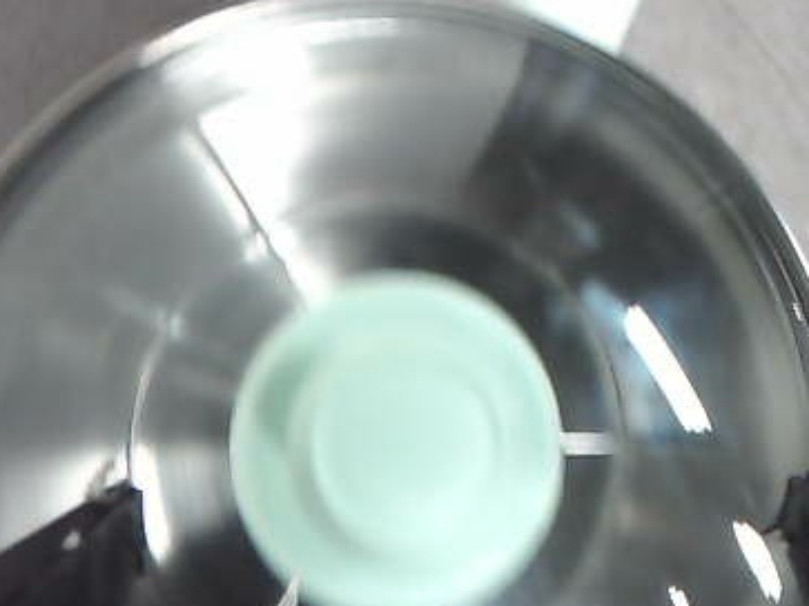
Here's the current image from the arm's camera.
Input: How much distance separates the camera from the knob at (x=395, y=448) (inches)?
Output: Approx. 5.0 in.
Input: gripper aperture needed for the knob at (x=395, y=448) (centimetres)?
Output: Approx. 4.8 cm.
